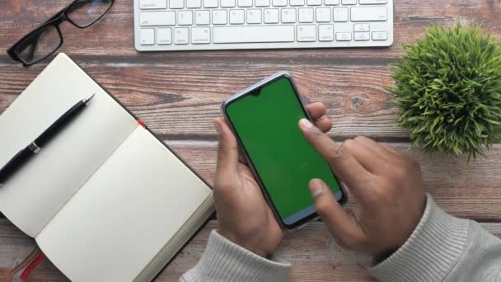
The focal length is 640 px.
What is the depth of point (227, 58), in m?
0.703
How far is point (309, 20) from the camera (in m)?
0.688
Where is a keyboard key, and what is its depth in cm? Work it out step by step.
Position in the image: (253, 34)
Edge pixels: (213, 35), (293, 33)
Apparent size = √((293 - 213)² + (35 - 33)²) = 80 px
Physical size ≈ 8.8 cm
Depth = focal length × physical size / apparent size = 640 × 8.8 / 80 = 70.4 cm
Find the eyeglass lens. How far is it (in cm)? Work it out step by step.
Position in the image: (39, 44)
Edge pixels: (21, 57), (58, 31)
Apparent size = √((58 - 21)² + (57 - 31)²) = 45 px
Physical size ≈ 5.0 cm
Depth = focal length × physical size / apparent size = 640 × 5.0 / 45 = 71.1 cm
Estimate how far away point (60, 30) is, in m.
0.713
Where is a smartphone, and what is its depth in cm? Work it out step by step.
Position in the image: (278, 148)
Edge pixels: (254, 85), (308, 220)
Apparent size = √((308 - 254)² + (220 - 85)²) = 145 px
Physical size ≈ 15.3 cm
Depth = focal length × physical size / apparent size = 640 × 15.3 / 145 = 67.5 cm
